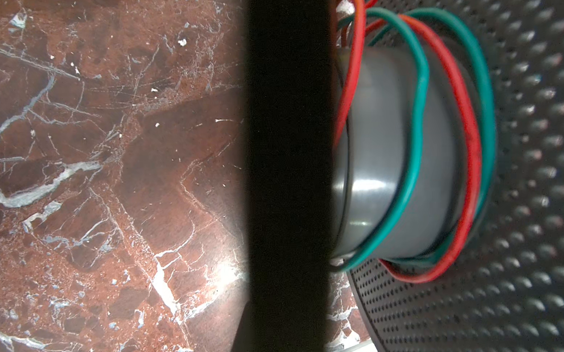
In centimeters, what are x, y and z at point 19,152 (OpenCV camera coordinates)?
(-21.3, -1.8, 18.2)

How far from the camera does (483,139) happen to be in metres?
0.070

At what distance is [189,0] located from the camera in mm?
187

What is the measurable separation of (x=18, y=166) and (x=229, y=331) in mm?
219

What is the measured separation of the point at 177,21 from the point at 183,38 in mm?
13

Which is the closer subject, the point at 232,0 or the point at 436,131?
the point at 436,131

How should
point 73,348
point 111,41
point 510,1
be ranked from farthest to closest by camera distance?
point 73,348, point 111,41, point 510,1

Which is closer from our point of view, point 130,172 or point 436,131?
point 436,131

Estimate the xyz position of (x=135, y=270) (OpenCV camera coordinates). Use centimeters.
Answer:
(-12.8, 7.7, 20.3)

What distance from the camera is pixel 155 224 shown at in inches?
7.93

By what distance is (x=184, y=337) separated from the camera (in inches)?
8.46

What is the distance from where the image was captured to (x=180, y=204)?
20.2 cm

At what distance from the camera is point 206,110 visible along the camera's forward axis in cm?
19.7

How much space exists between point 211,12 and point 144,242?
0.186 metres

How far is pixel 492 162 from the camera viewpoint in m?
0.069

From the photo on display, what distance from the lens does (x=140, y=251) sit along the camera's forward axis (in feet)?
0.664

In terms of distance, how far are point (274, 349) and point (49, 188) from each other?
0.721 ft
